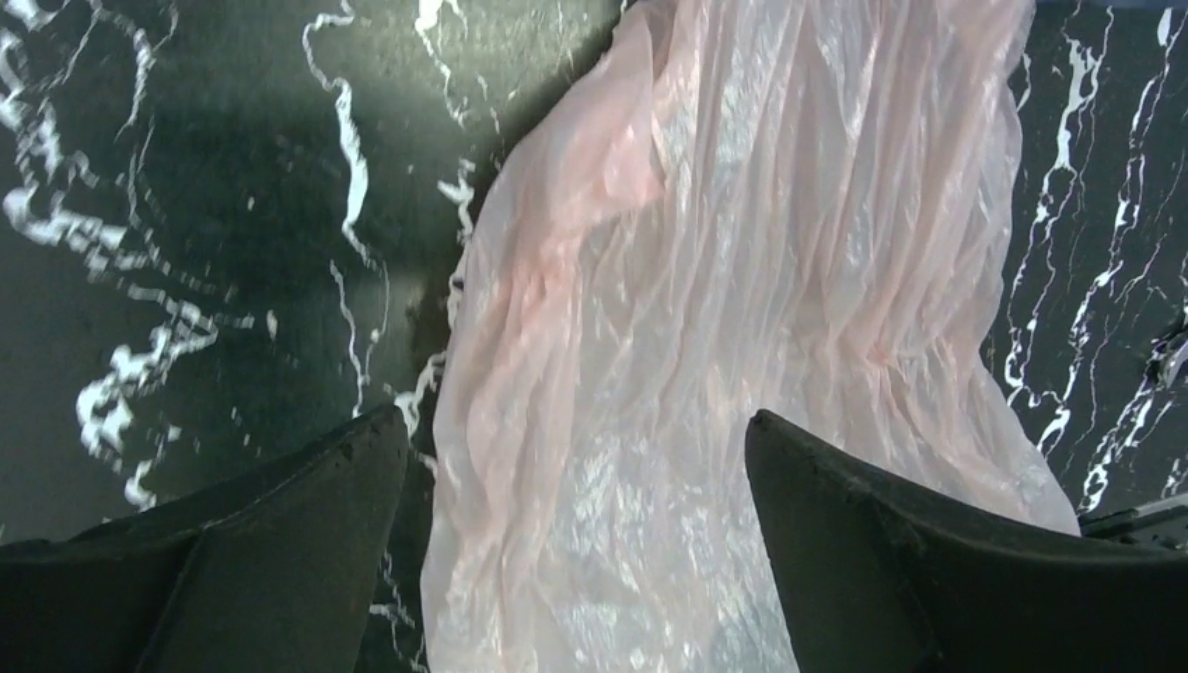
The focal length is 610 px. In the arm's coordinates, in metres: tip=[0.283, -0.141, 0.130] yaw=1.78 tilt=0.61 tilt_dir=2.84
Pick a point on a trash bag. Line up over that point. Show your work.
Trash bag: at (736, 251)
Where the gripper would land: (513, 329)
Offset right in the image ~ 0.095 m
Offset up in the image ~ 0.018 m
Image right, in the arm's axes = (cos(yaw), sin(yaw)) = (cos(1.78), sin(1.78)) = (-0.208, 0.978)
Image up, in the arm's axes = (-sin(yaw), cos(yaw)) = (-0.978, -0.208)
Move = offset right * image right + offset up * image up = 0.095 * (-0.208, 0.978) + 0.018 * (-0.978, -0.208) = (-0.037, 0.089) m
Target = tip + move = (0.283, -0.141) + (-0.037, 0.089) = (0.246, -0.052) m
Length of the move = sqrt((-0.037)**2 + 0.089**2) = 0.096 m
Lined up before moving (within 0.02 m)? 0.096 >= 0.02, so no
